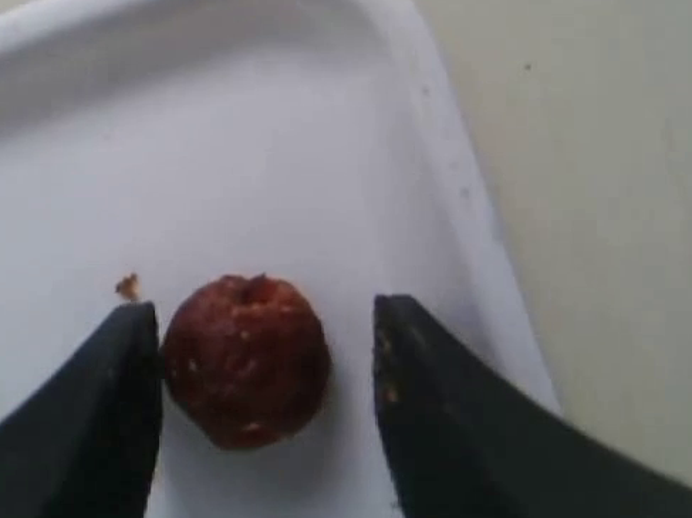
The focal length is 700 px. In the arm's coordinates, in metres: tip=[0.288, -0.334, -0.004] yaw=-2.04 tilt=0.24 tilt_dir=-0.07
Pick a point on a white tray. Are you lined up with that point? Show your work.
White tray: pixel (232, 104)
Where the gripper would land: (263, 351)
Error right in the image ≈ -0.006 m
Error up in the image ≈ 0.042 m
Image right, in the arm's axes = (cos(yaw), sin(yaw)) = (cos(-2.04), sin(-2.04)) = (-0.452, -0.892)
Image up, in the arm's axes = (-sin(yaw), cos(yaw)) = (0.892, -0.452)
Move = error right × image right + error up × image up = -0.006 × (-0.452, -0.892) + 0.042 × (0.892, -0.452) = (0.040, -0.014) m
New position = tip + move = (0.288, -0.334) + (0.040, -0.014) = (0.328, -0.348) m
Length of the move = √(0.040² + (-0.014)²) = 0.042 m
Lined up (within 0.02 m)? 0.042 ≥ 0.02, so no
